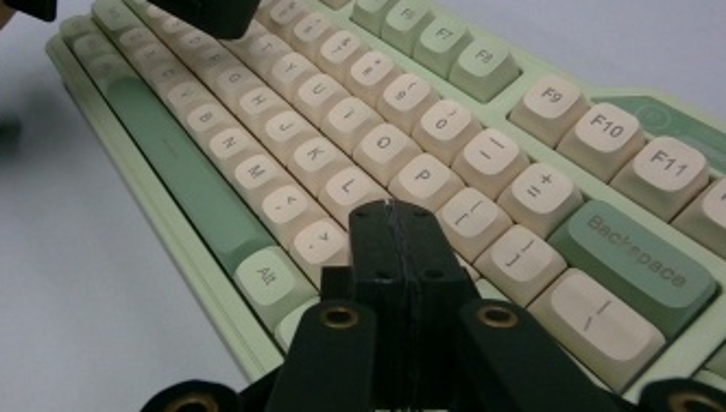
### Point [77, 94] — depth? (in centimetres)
21.4

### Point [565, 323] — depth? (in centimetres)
11.7

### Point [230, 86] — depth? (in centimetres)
18.8

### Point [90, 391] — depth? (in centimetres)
15.6

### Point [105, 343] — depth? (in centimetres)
16.5

